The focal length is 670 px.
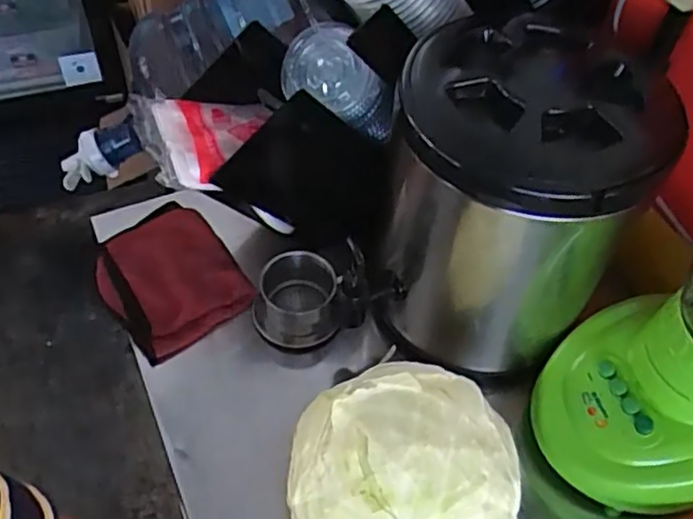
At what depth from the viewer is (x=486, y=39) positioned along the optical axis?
549 mm

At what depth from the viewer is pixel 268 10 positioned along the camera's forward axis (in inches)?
37.46

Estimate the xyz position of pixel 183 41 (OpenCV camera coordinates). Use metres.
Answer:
(-0.218, -0.292, 0.887)

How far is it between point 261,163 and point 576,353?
1.127 feet

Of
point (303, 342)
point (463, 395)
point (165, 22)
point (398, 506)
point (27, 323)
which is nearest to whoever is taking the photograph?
point (398, 506)

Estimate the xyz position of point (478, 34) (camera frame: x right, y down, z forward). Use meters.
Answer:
(0.109, -0.186, 0.545)

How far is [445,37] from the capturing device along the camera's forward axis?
1.787 feet

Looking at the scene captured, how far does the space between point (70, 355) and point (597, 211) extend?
4.464ft

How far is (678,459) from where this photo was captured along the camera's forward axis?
0.533 meters

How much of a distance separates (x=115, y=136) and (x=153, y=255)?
1.025 feet

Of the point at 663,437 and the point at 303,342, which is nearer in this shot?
the point at 663,437

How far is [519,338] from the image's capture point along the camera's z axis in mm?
619

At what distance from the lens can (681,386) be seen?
51.8 centimetres

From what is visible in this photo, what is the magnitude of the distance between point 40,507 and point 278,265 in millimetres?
385

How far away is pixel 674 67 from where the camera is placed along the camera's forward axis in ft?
1.996

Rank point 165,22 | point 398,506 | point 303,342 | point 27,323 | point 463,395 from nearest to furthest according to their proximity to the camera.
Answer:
point 398,506
point 463,395
point 303,342
point 165,22
point 27,323

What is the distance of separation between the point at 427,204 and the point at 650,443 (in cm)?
26.9

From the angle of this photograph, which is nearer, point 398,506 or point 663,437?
point 398,506

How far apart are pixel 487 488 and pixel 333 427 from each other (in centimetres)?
12.2

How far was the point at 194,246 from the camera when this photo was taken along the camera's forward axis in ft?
2.399

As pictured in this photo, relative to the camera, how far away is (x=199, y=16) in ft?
2.901

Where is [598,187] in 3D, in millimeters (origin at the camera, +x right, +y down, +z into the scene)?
(172, -49, 452)

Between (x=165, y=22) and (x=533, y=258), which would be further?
(x=165, y=22)
